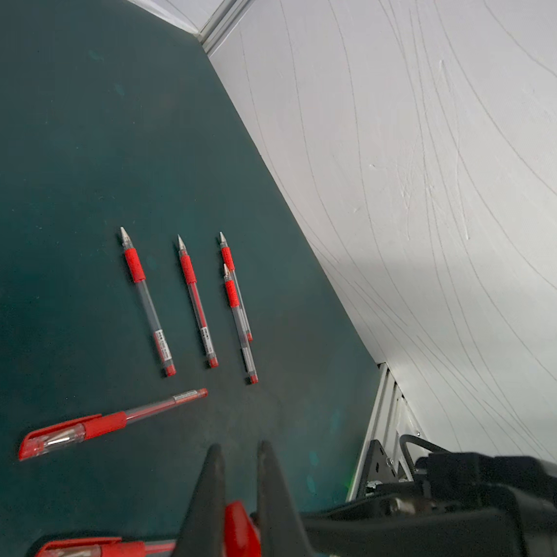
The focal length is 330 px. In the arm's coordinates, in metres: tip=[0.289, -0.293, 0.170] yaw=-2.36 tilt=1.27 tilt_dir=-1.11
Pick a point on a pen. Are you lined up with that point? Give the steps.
Pen: at (132, 260)
Going straight down, the gripper lands at: (35, 509)
Gap right in the image ≈ 0.016 m
Gap up in the image ≈ 0.178 m
Image right, in the arm's axes = (cos(yaw), sin(yaw)) = (cos(-2.36), sin(-2.36)) = (-0.710, -0.704)
Image up, in the arm's axes = (-sin(yaw), cos(yaw)) = (0.704, -0.710)
Move = gap right × image right + gap up × image up = 0.016 × (-0.710, -0.704) + 0.178 × (0.704, -0.710) = (0.114, -0.138) m
Target = tip + move = (0.289, -0.293) + (0.114, -0.138) = (0.403, -0.431) m
Distance to move = √(0.114² + (-0.138)²) = 0.179 m
Lined up (within 0.02 m)? 0.179 ≥ 0.02, so no
